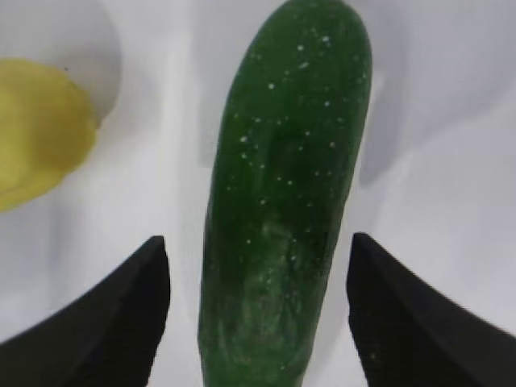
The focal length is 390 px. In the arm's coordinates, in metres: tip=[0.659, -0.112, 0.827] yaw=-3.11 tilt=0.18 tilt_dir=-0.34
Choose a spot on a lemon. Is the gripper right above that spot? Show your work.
Lemon: at (35, 132)
Where the gripper would land: (256, 262)
Gap right in the picture ≈ -0.065 m
Gap up in the picture ≈ 0.037 m
Picture right, in the arm's axes = (cos(yaw), sin(yaw)) = (cos(-3.11), sin(-3.11)) = (-1.000, -0.032)
Picture up, in the arm's axes = (-sin(yaw), cos(yaw)) = (0.032, -1.000)
Move = gap right × picture right + gap up × picture up = -0.065 × (-1.000, -0.032) + 0.037 × (0.032, -1.000) = (0.066, -0.035) m
Target = tip + move = (0.659, -0.112) + (0.066, -0.035) = (0.725, -0.147) m
Length of the move = √(0.066² + (-0.035)²) = 0.075 m
Lined up (within 0.02 m)? 0.075 ≥ 0.02, so no
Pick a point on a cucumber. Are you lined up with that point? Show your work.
Cucumber: at (282, 201)
Where the gripper would land: (256, 262)
Gap right in the picture ≈ 0.008 m
Gap up in the picture ≈ 0.020 m
Picture right, in the arm's axes = (cos(yaw), sin(yaw)) = (cos(-3.11), sin(-3.11)) = (-1.000, -0.032)
Picture up, in the arm's axes = (-sin(yaw), cos(yaw)) = (0.032, -1.000)
Move = gap right × picture right + gap up × picture up = 0.008 × (-1.000, -0.032) + 0.020 × (0.032, -1.000) = (-0.007, -0.020) m
Target = tip + move = (0.659, -0.112) + (-0.007, -0.020) = (0.652, -0.132) m
Length of the move = √((-0.007)² + (-0.020)²) = 0.021 m
Lined up (within 0.02 m)? 0.021 ≥ 0.02, so no
